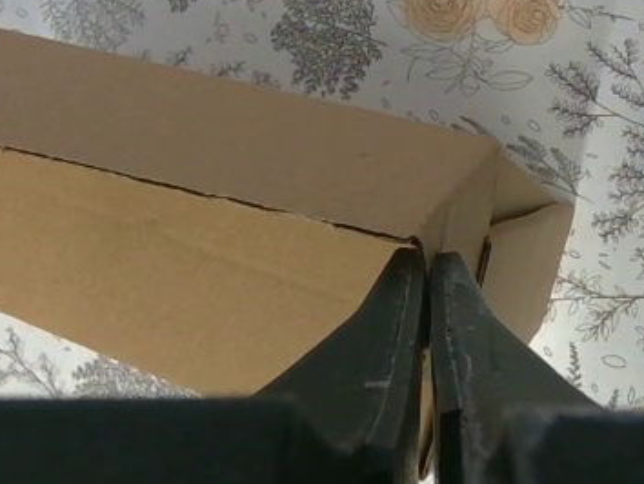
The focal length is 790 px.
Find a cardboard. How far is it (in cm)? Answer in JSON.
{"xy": [170, 210], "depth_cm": 20.2}
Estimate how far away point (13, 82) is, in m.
0.20
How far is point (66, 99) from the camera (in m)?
0.19
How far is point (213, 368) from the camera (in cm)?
20.7
